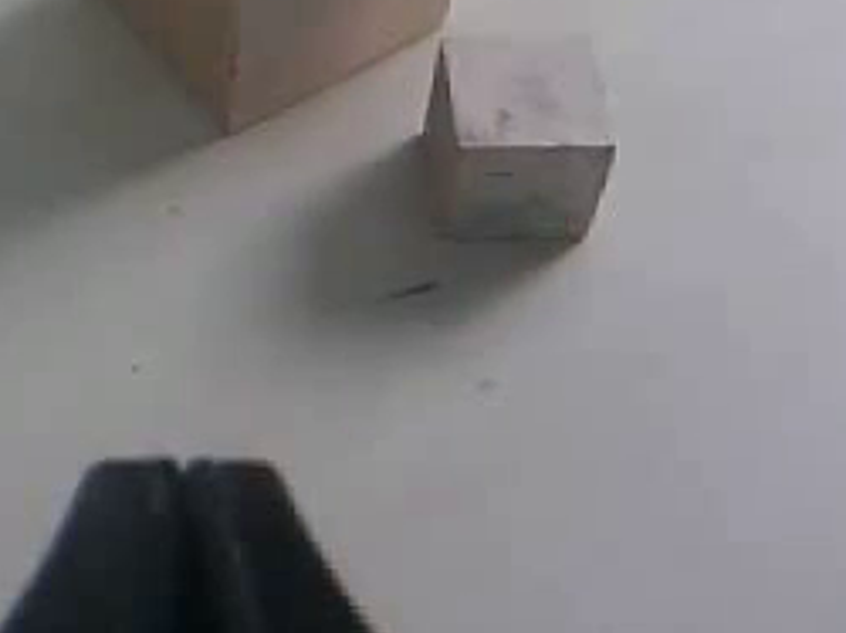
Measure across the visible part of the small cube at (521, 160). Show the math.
Real size: about 5.2 cm
Edges: (521, 42), (521, 238)
Size in the image = 238 - 42 = 196 px
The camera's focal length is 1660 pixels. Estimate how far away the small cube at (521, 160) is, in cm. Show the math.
Distance = focal length * real size / size in the image = 1660 * 5.2 / 196 = 44.0 cm
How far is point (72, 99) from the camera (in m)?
0.478
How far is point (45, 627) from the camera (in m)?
0.091
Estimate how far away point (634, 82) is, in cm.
48.6
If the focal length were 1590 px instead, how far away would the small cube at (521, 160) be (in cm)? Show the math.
Distance = focal length * real size / size in the image = 1590 * 5.2 / 196 = 42.2 cm
